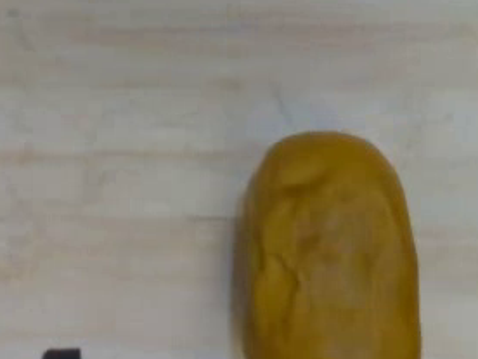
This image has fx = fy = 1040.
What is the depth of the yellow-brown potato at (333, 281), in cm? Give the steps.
True size ≈ 5.0 cm
Edge pixels: (246, 288), (415, 276)
Size in the image = √((415 - 246)² + (288 - 276)²) = 169 px
Depth = focal length · true size / size in the image = 1040 · 5.0 / 169 = 30.8 cm
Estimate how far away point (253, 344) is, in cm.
32.6
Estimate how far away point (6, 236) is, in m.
0.390
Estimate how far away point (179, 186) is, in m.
0.385
